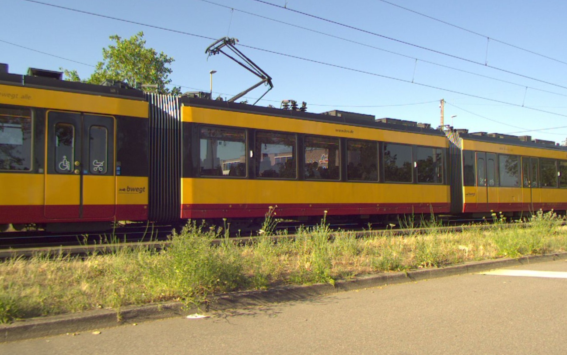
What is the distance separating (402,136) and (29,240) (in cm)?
1250

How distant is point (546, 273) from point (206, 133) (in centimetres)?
792

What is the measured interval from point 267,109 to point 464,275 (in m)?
7.18

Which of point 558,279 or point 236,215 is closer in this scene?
point 558,279

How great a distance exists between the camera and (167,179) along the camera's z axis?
1068 cm

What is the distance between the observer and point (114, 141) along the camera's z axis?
9.94 m

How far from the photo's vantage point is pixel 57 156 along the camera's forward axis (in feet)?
30.9

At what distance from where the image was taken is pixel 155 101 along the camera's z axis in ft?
34.9

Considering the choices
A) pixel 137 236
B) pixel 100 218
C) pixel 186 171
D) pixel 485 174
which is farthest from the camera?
pixel 485 174

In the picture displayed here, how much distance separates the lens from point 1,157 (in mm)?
8494

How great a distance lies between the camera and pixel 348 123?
47.6 ft

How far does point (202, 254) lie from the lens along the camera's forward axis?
14.9ft

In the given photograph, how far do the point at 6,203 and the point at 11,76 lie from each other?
2.62 meters

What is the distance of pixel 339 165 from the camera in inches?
690

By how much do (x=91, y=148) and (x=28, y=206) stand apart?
3434 millimetres

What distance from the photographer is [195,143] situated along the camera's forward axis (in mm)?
11351

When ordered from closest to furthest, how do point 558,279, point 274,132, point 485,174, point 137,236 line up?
point 558,279 → point 137,236 → point 274,132 → point 485,174

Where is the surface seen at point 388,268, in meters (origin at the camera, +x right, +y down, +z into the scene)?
(1.63, 1.37, 6.91)

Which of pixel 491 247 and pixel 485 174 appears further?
pixel 485 174

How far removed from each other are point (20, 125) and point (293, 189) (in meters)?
7.41

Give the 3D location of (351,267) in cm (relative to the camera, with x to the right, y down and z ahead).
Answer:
(104, 135, 687)

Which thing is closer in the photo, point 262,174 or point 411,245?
point 411,245

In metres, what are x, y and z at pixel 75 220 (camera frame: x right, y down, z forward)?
(-4.72, 0.94, 9.36)
